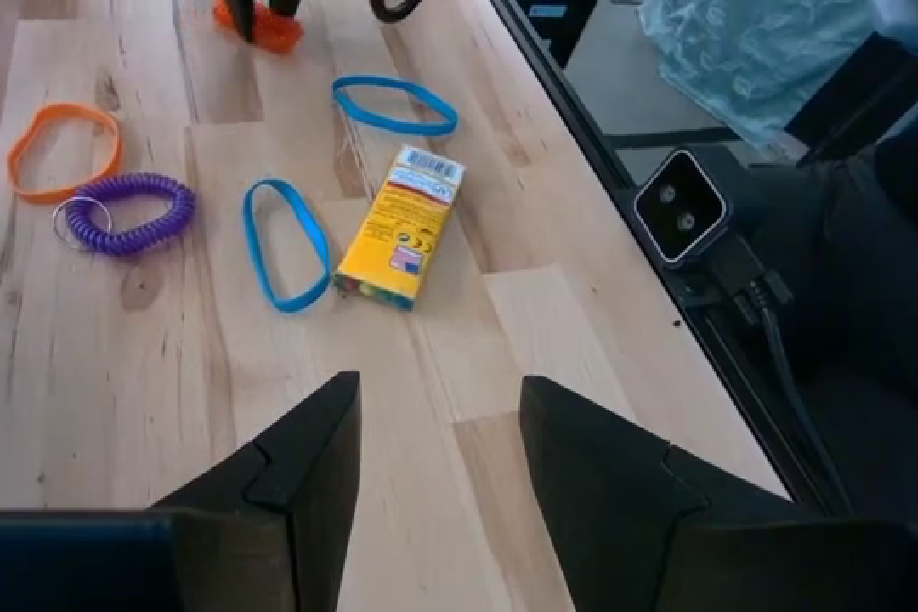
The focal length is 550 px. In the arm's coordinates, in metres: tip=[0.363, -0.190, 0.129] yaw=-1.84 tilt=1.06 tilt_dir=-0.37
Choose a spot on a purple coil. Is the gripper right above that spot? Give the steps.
Purple coil: at (143, 184)
Going straight down, the gripper lands at: (367, 563)
Offset right in the picture ~ -0.116 m
Offset up in the picture ~ 0.158 m
Picture right, in the arm's axes = (cos(yaw), sin(yaw)) = (cos(-1.84), sin(-1.84)) = (-0.266, -0.964)
Picture up, in the arm's axes = (-sin(yaw), cos(yaw)) = (0.964, -0.266)
Move = offset right * picture right + offset up * picture up = -0.116 * (-0.266, -0.964) + 0.158 * (0.964, -0.266) = (0.183, 0.070) m
Target = tip + move = (0.363, -0.190) + (0.183, 0.070) = (0.546, -0.120) m
Length of the move = sqrt(0.183**2 + 0.070**2) = 0.196 m
Lined up (within 0.02 m)? 0.196 >= 0.02, so no
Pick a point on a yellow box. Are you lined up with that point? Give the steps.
Yellow box: at (381, 271)
Going straight down, the gripper lands at: (367, 563)
Offset right in the picture ~ -0.001 m
Offset up in the picture ~ 0.114 m
Picture right, in the arm's axes = (cos(yaw), sin(yaw)) = (cos(-1.84), sin(-1.84)) = (-0.266, -0.964)
Picture up, in the arm's axes = (-sin(yaw), cos(yaw)) = (0.964, -0.266)
Move = offset right * picture right + offset up * picture up = -0.001 * (-0.266, -0.964) + 0.114 * (0.964, -0.266) = (0.110, -0.029) m
Target = tip + move = (0.363, -0.190) + (0.110, -0.029) = (0.473, -0.219) m
Length of the move = sqrt(0.110**2 + (-0.029)**2) = 0.114 m
Lined up (within 0.02 m)? 0.114 >= 0.02, so no
